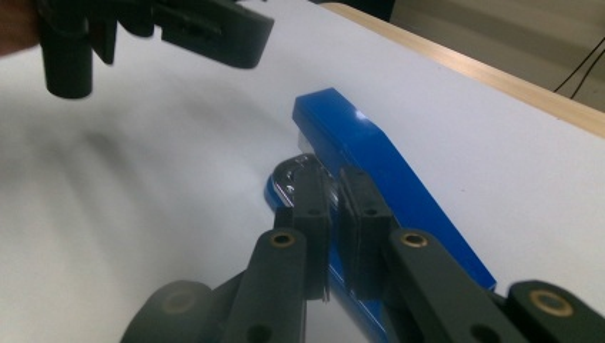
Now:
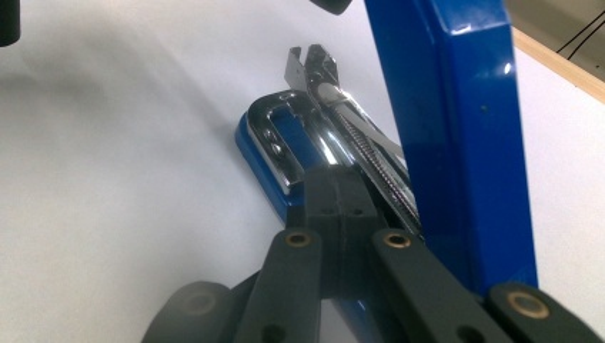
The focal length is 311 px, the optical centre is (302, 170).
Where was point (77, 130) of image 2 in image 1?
[150, 201]
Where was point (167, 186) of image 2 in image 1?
[217, 236]
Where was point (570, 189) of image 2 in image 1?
[556, 209]
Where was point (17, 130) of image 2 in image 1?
[110, 205]
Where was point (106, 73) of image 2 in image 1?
[166, 156]
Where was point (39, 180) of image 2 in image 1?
[128, 240]
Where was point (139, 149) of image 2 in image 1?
[194, 211]
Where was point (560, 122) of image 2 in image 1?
[544, 151]
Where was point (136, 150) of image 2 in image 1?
[192, 212]
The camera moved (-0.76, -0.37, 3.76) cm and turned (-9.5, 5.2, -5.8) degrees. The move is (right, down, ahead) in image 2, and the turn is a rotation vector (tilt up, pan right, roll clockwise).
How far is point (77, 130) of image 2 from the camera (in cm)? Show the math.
In image 1: (150, 201)
Lens distortion: small
With the camera's turn undone = (150, 201) rotated by (9.5, -5.2, 5.8) degrees = (113, 132)
Shift in x = 113 - 77 = 36 px
Pixels from centre = 113 - 302 = -189 px
Depth = (focal length * move right - pixels from centre * move ahead) / shift = (311 * (-0.76) - (-189) * 3.76) / 36 = (-236.36 - (-710.64)) / 36 = 474.28 / 36 = 13.2 cm
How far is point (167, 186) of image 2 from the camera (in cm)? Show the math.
In image 1: (217, 236)
Lens distortion: small
With the camera's turn undone = (217, 236) rotated by (9.5, -5.2, 5.8) degrees = (184, 174)
Shift in x = 184 - 167 = 17 px
Pixels from centre = 184 - 302 = -118 px
Depth = (focal length * move right - pixels from centre * move ahead) / shift = (311 * (-0.76) - (-118) * 3.76) / 17 = (-236.36 - (-443.68)) / 17 = 207.32 / 17 = 12.2 cm
